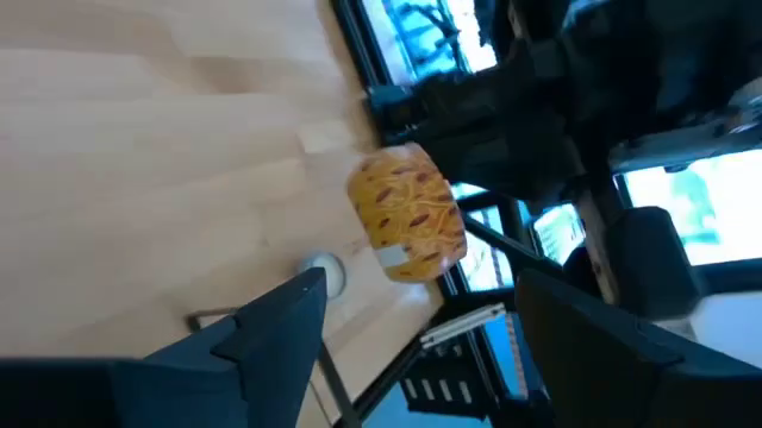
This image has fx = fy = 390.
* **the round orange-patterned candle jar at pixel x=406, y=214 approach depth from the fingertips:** 4.5 centimeters.
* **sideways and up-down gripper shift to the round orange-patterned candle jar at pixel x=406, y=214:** 0.2 centimeters to the left, 0.5 centimeters up.
